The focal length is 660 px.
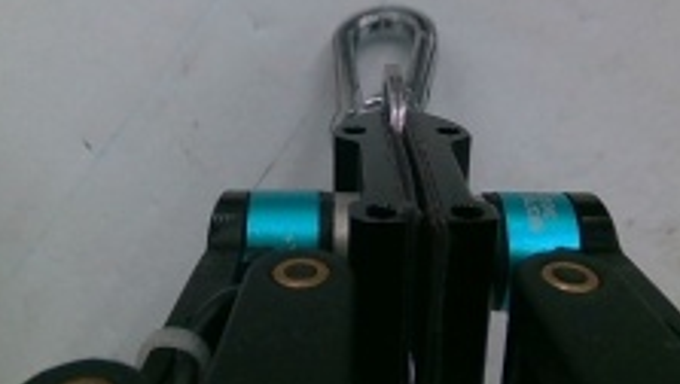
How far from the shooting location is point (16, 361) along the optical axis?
0.138 meters

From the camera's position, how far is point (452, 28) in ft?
0.503

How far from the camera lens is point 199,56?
15.5 centimetres

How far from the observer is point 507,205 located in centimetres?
8.7

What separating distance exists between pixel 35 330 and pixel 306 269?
0.090 metres

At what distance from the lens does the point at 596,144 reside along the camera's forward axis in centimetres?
14.4

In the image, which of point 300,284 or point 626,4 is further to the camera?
point 626,4

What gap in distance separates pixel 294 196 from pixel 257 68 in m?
0.071

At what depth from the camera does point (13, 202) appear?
147 millimetres

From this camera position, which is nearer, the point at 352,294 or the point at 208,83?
the point at 352,294

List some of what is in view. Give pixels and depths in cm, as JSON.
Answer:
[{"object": "small silver snap clip", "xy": [385, 59], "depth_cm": 15.3}]

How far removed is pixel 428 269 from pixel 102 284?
0.278 ft

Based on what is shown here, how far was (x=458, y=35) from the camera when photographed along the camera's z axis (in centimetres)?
15.3

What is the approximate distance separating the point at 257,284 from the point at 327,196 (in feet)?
0.072

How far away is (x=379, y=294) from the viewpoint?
0.272ft

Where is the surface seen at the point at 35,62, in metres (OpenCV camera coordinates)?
(-0.074, -0.031, 0.157)

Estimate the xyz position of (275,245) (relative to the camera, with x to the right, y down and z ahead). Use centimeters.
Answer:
(-0.8, 0.7, 8.7)
